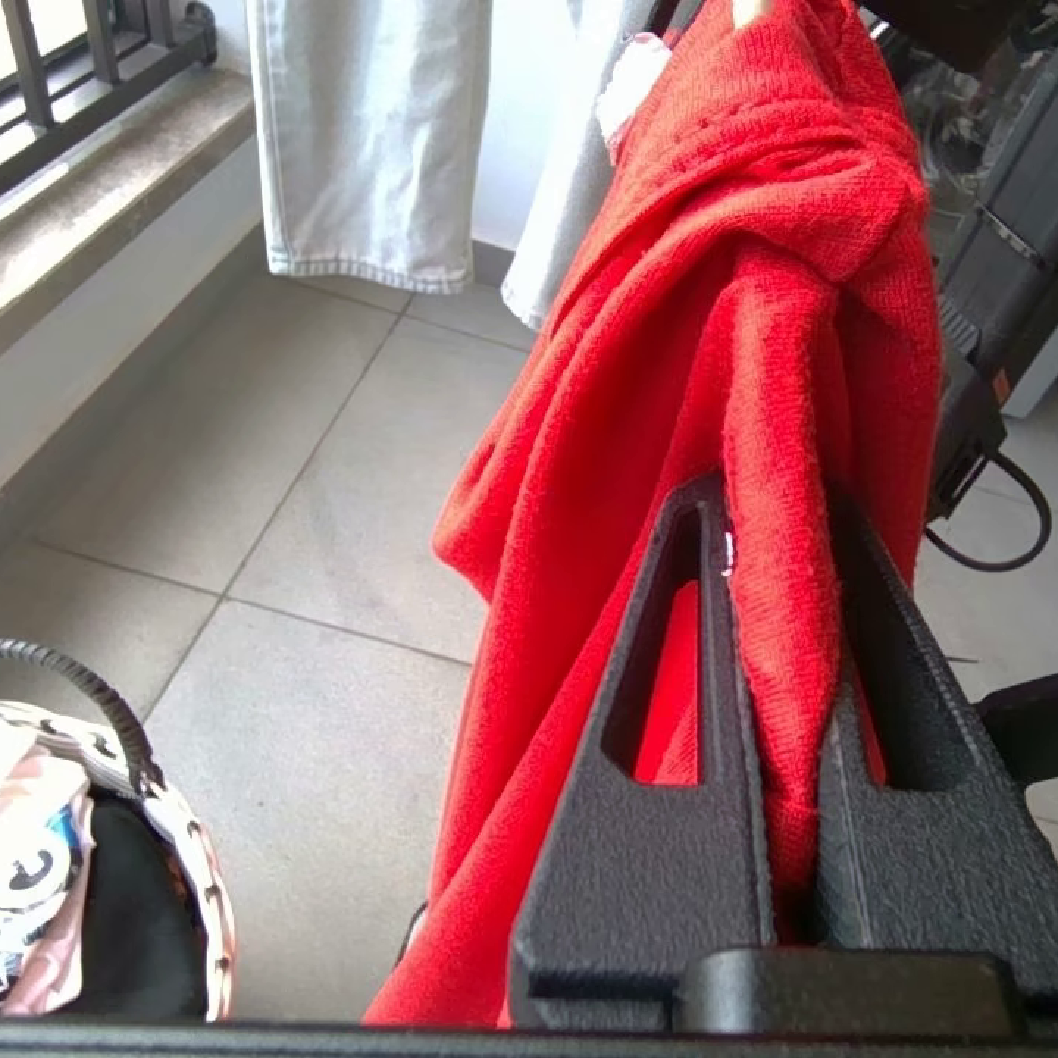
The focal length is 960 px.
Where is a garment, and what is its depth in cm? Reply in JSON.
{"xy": [368, 68], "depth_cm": 79.1}
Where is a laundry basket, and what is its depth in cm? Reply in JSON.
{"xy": [113, 754], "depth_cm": 61.6}
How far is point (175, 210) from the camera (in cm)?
121.6
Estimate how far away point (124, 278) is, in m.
1.149
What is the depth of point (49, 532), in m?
1.100
